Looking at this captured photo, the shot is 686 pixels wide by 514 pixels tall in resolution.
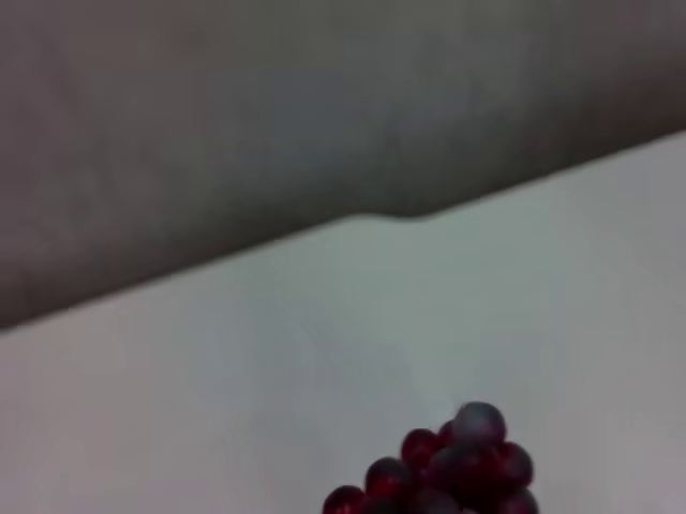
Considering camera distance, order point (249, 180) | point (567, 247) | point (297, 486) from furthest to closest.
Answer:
point (249, 180) > point (567, 247) > point (297, 486)

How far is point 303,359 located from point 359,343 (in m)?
0.037

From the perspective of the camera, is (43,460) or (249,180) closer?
(43,460)

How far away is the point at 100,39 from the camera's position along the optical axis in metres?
0.370

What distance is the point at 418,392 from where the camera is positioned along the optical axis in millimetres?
392

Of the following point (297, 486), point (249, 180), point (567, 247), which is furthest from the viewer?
point (249, 180)

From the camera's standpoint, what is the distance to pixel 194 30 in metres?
0.382

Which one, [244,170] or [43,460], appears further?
[244,170]

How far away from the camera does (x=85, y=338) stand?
17.36 inches

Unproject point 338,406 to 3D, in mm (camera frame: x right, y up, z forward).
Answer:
(1, -89, 394)

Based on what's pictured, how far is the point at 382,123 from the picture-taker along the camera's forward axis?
500 millimetres

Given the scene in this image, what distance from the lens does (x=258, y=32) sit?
0.395 metres

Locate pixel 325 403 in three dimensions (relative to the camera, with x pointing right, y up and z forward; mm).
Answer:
(-6, -87, 396)

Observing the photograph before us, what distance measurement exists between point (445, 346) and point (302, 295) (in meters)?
0.102

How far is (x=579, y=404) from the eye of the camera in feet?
1.230

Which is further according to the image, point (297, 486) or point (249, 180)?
point (249, 180)

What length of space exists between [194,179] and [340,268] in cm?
13.3

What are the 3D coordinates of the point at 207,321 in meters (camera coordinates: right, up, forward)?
(-0.086, -0.042, 0.440)

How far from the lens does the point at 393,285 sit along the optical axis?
1.432ft

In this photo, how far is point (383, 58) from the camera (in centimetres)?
44.9

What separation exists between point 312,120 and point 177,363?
0.643 feet

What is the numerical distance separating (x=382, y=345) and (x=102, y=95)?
234mm

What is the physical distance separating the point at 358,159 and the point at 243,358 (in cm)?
19.4
